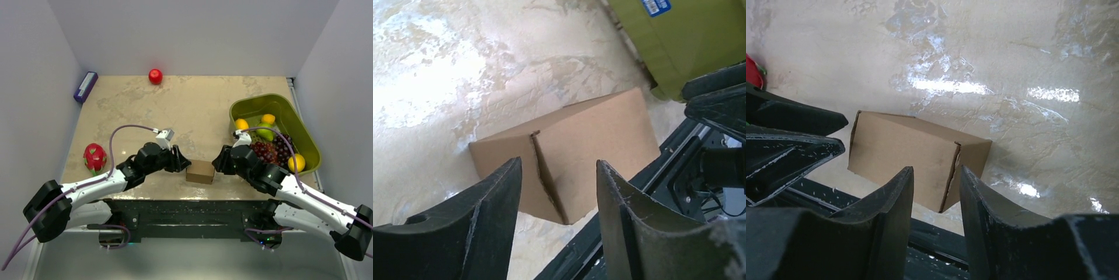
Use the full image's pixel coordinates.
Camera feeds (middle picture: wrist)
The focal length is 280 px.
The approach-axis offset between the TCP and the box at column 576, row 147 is 2.1 centimeters.
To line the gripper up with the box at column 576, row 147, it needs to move 1.0 centimeters right.
